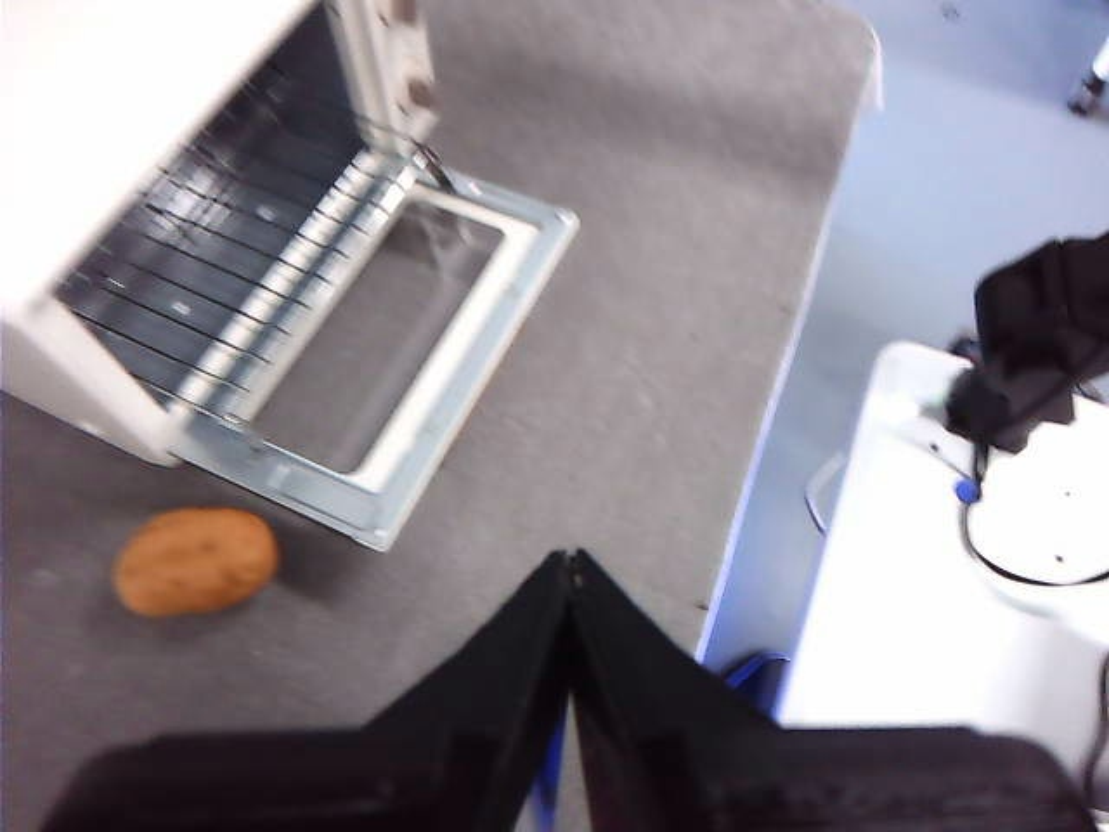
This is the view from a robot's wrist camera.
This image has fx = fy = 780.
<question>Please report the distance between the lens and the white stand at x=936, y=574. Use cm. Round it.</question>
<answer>52 centimeters</answer>
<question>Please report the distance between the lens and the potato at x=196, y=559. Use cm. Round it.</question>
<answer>48 centimeters</answer>
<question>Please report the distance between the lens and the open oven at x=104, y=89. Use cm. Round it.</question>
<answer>43 centimeters</answer>
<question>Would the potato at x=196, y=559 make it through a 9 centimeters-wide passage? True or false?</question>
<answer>True</answer>
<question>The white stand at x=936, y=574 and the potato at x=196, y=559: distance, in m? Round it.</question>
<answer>0.47 meters</answer>
